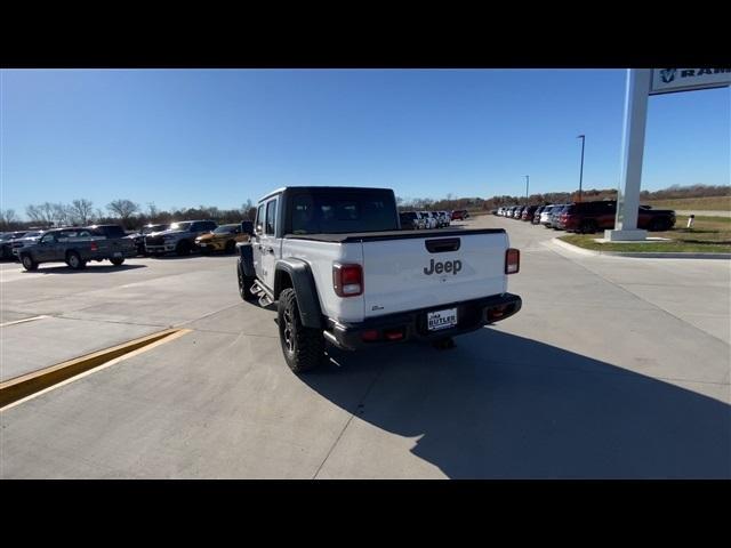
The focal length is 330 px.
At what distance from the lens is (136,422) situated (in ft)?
9.71

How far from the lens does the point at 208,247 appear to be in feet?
60.5

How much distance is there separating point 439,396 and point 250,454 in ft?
5.74

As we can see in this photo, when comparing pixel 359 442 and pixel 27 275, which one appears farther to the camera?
pixel 27 275

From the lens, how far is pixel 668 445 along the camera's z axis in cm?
236

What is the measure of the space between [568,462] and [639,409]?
1.17 meters

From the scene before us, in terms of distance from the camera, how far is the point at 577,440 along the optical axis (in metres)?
2.47

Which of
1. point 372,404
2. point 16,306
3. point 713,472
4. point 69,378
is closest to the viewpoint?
point 713,472

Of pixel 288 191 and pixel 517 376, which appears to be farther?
pixel 288 191

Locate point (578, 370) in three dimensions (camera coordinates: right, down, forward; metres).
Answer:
(2.32, 1.05, 3.60)

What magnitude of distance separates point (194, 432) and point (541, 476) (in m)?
2.65

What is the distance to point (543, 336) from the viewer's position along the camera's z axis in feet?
15.4

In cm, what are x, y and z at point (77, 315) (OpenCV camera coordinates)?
(-584, 84, 670)

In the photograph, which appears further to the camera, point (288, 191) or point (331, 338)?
point (288, 191)

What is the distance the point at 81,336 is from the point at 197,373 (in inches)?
121

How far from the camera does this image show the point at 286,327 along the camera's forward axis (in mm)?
3920

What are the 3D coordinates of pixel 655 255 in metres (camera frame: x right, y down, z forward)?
(9.81, -0.64, 11.20)

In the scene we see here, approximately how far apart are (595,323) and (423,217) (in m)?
27.3

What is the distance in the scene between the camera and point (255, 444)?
8.43 ft

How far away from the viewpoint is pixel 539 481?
207 centimetres

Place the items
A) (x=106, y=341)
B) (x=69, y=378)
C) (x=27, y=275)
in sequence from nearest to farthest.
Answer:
(x=69, y=378)
(x=106, y=341)
(x=27, y=275)

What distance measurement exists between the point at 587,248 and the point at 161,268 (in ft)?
57.6

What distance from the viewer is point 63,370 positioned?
4094mm
